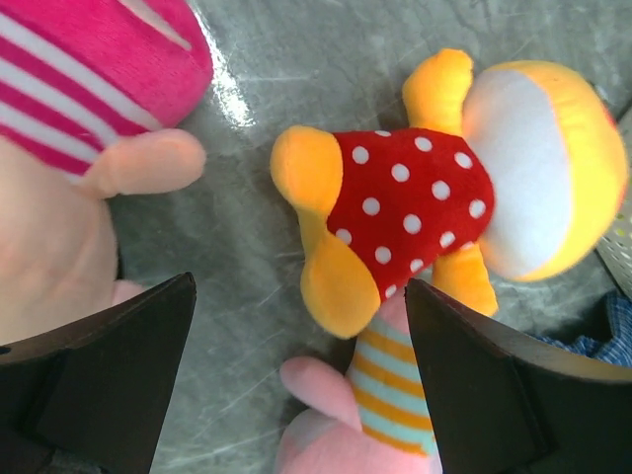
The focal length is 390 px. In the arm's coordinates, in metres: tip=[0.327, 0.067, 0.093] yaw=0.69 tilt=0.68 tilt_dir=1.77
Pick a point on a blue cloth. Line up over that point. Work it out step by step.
Blue cloth: at (615, 351)
Going straight down, the gripper lands at: (255, 230)
Error right in the image ≈ 0.256 m
Error up in the image ≈ -0.101 m
Image right, in the arm's axes = (cos(yaw), sin(yaw)) = (cos(0.69), sin(0.69)) = (0.771, 0.637)
Image up, in the arm's axes = (-sin(yaw), cos(yaw)) = (-0.637, 0.771)
Move = error right × image right + error up × image up = 0.256 × (0.771, 0.637) + (-0.101) × (-0.637, 0.771) = (0.262, 0.085) m
Goal = tip + move = (0.327, 0.067) + (0.262, 0.085) = (0.589, 0.152) m
Length of the move = √(0.262² + 0.085²) = 0.275 m
Lined up to begin with (within 0.02 m)? 0.275 ≥ 0.02, so no
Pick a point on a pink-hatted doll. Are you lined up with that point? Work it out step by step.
Pink-hatted doll: at (100, 74)
Going straight down, the gripper lands at: (255, 230)
Error right in the image ≈ -0.061 m
Error up in the image ≈ 0.075 m
Image right, in the arm's axes = (cos(yaw), sin(yaw)) = (cos(0.69), sin(0.69)) = (0.771, 0.637)
Image up, in the arm's axes = (-sin(yaw), cos(yaw)) = (-0.637, 0.771)
Move = error right × image right + error up × image up = -0.061 × (0.771, 0.637) + 0.075 × (-0.637, 0.771) = (-0.095, 0.019) m
Goal = tip + move = (0.327, 0.067) + (-0.095, 0.019) = (0.232, 0.086) m
Length of the move = √((-0.095)² + 0.019²) = 0.097 m
Lined up (within 0.02 m)? 0.097 ≥ 0.02, so no
